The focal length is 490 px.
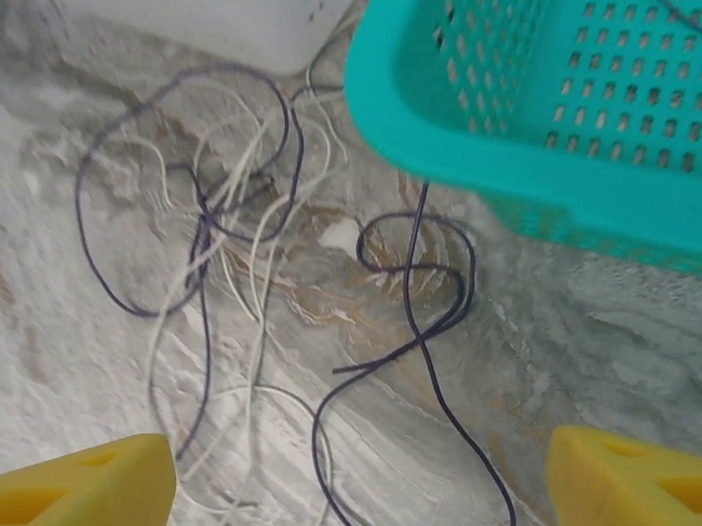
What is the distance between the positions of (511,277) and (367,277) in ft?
0.199

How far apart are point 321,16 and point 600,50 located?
0.132m

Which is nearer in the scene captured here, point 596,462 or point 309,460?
point 596,462

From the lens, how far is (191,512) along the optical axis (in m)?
0.197

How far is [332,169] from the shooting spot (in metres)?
0.241

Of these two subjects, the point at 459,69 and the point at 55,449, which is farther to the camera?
the point at 55,449

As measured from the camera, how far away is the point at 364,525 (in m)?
0.180

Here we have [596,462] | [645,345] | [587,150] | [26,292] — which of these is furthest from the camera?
[26,292]

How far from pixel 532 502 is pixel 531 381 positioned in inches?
1.67

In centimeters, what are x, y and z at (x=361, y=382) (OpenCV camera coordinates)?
(0.4, 4.9, 20.0)

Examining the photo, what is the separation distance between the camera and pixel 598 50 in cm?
22.3

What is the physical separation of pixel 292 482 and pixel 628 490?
0.150 m

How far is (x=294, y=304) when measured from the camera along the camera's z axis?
0.721ft

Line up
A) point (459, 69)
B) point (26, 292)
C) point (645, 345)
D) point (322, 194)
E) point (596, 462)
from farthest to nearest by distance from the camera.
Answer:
1. point (26, 292)
2. point (322, 194)
3. point (645, 345)
4. point (459, 69)
5. point (596, 462)

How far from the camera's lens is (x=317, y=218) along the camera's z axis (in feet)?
0.764

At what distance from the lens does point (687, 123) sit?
0.201 metres

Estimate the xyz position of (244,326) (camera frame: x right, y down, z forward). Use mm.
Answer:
(-49, 29, 222)

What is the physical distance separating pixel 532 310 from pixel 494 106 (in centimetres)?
8.2

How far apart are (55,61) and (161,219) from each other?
165mm

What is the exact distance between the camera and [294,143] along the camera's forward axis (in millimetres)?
253

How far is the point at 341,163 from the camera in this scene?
241mm

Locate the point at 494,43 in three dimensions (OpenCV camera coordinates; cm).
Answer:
(5.3, -8.1, 17.9)

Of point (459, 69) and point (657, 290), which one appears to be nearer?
point (459, 69)
